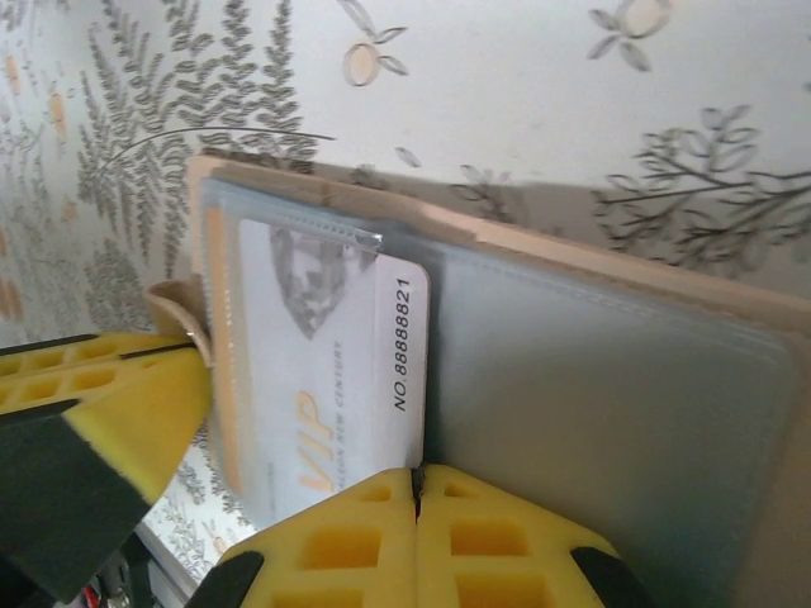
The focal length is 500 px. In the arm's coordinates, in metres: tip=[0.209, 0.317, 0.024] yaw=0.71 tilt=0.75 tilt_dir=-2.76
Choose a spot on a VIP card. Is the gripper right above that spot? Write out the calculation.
VIP card: pixel (323, 380)
Going straight down, the gripper lands at: (454, 465)
Gap right in the image ≈ -0.022 m
Gap up in the image ≈ 0.017 m
Image right, in the arm's axes = (cos(yaw), sin(yaw)) = (cos(0.71), sin(0.71)) = (0.758, 0.652)
Image up, in the arm's axes = (-sin(yaw), cos(yaw)) = (-0.652, 0.758)
Move = gap right * image right + gap up * image up = -0.022 * (0.758, 0.652) + 0.017 * (-0.652, 0.758) = (-0.028, -0.001) m
Target = tip + move = (0.209, 0.317) + (-0.028, -0.001) = (0.181, 0.316) m
Distance to move = sqrt((-0.028)^2 + (-0.001)^2) = 0.028 m
Lined up (within 0.02 m)? 0.028 >= 0.02, so no
